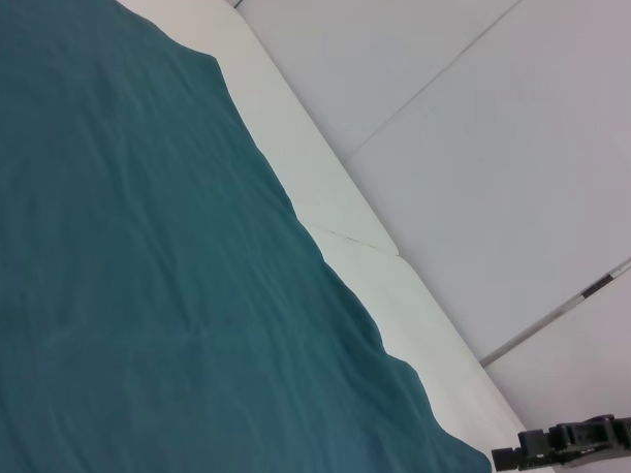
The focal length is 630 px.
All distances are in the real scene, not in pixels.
measured distance the spot at pixel column 427, row 213 to the spot at pixel column 255, row 269: 46.9cm
true distance the spot at pixel column 344, row 403 to the spot at pixel column 37, row 413: 25.5cm
range to the spot at pixel column 427, row 213: 91.7cm
front-most of the spot at pixel column 117, row 336, the spot at pixel column 418, row 352: The spot at pixel column 117, row 336
